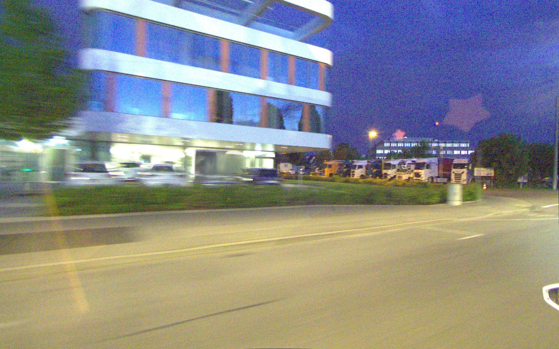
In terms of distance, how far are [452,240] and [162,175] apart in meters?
10.9

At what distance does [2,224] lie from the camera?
24.9ft

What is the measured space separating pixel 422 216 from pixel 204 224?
26.6 feet

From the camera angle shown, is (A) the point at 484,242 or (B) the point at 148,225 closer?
(A) the point at 484,242

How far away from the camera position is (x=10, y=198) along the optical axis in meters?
10.7

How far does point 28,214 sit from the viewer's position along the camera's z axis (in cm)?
854

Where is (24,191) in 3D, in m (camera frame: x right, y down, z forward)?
(-11.99, 0.69, 13.37)

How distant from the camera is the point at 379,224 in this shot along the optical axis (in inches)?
358

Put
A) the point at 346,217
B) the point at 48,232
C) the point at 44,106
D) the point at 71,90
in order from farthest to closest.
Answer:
the point at 71,90
the point at 44,106
the point at 346,217
the point at 48,232

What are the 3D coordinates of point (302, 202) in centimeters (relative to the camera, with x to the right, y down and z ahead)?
(95, 111, 1299)

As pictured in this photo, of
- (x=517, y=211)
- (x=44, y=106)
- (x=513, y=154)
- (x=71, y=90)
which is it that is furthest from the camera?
(x=513, y=154)

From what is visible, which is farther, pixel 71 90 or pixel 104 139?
pixel 104 139

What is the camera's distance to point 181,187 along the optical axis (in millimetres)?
10498

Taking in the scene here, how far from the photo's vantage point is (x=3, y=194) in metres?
12.1

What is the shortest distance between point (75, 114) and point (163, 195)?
6.28 meters

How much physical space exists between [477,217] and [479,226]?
2886 millimetres

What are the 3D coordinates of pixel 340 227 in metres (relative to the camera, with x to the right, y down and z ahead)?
(1.75, 1.44, 8.47)

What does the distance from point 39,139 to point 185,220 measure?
8178mm

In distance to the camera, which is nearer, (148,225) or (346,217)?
(148,225)

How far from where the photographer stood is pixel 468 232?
824 cm

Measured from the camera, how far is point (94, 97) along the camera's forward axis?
516 inches

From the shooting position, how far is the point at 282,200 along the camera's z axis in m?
12.8

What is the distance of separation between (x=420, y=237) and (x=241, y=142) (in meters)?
15.6
